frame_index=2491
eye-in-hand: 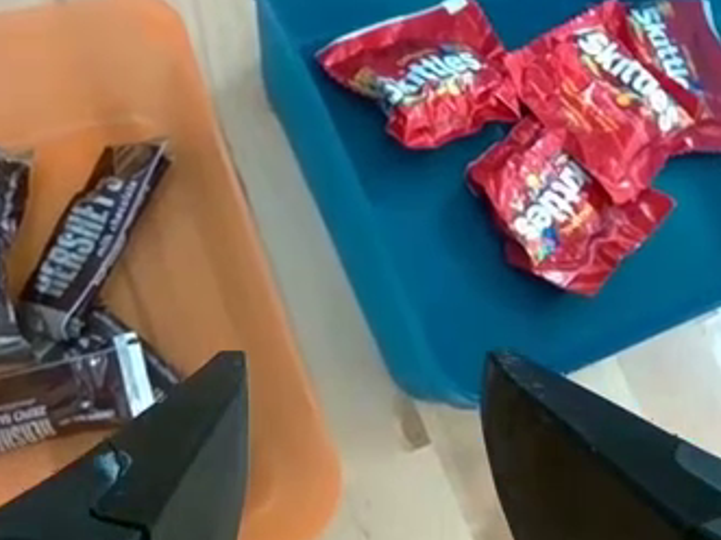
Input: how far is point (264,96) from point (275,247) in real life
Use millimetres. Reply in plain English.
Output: Straight line: 70 mm.
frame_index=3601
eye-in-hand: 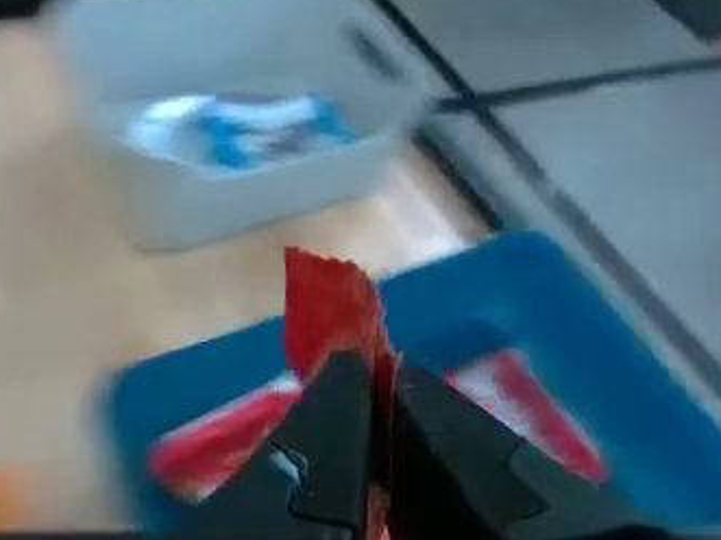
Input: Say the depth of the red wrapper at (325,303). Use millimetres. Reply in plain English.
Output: 115 mm or so.
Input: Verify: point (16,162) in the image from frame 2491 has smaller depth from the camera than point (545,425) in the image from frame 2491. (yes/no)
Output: No
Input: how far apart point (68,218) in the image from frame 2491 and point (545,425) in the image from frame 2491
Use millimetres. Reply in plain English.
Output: It comes to 217 mm.
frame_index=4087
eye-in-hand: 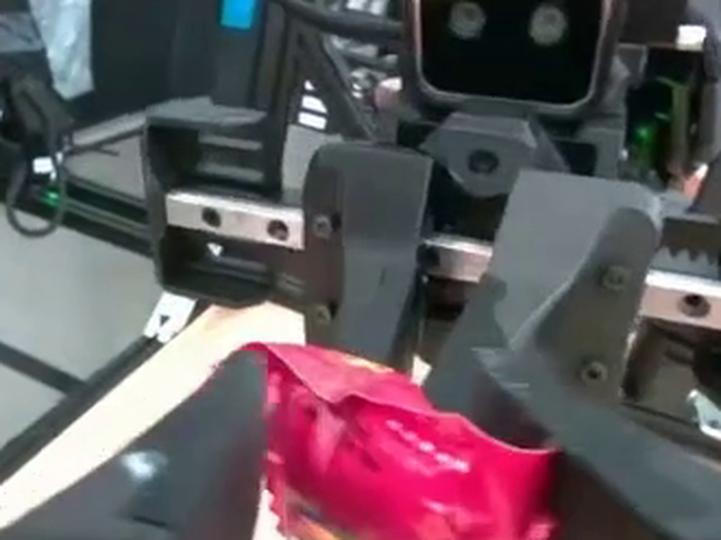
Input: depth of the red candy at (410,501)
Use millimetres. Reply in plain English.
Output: That's 85 mm.
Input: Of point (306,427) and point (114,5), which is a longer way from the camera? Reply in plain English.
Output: Point (114,5) is further.
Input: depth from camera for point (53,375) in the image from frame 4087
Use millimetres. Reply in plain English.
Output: That's 1759 mm.
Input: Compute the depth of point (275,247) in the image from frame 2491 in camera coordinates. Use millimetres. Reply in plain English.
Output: The camera is 285 mm from point (275,247) in the image from frame 2491.
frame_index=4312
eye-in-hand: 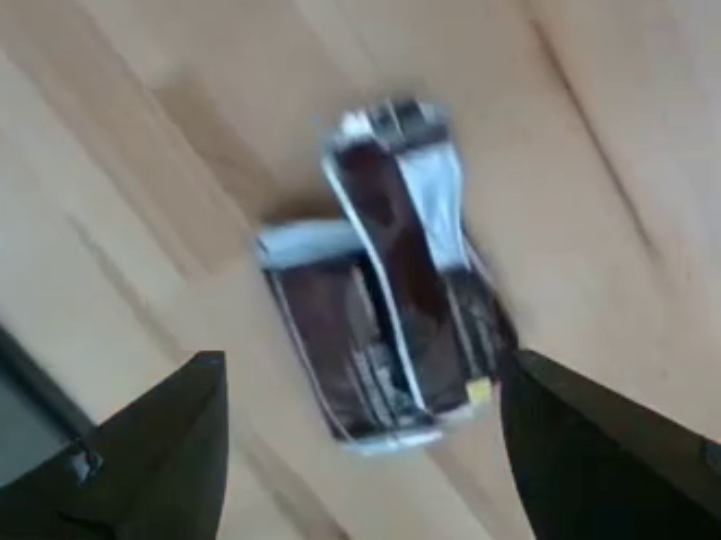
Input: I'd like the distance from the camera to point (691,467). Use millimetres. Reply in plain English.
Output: The camera is 71 mm from point (691,467).
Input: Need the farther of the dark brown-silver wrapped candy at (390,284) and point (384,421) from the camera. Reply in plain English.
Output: Point (384,421), by depth.
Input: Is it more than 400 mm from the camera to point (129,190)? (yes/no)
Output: No
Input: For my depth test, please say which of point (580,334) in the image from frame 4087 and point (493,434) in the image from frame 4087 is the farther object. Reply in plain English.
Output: point (580,334) in the image from frame 4087
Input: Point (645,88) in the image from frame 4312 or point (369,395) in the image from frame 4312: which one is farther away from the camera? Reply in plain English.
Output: Point (369,395) in the image from frame 4312 is further.
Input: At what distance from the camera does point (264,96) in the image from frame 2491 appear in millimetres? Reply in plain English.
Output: It's 306 mm away.
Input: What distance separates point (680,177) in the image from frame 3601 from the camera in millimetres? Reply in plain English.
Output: Point (680,177) in the image from frame 3601 sits about 2111 mm away.
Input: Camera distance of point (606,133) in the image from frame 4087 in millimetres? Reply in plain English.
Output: That's 171 mm.
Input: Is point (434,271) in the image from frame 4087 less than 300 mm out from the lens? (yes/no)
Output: Yes
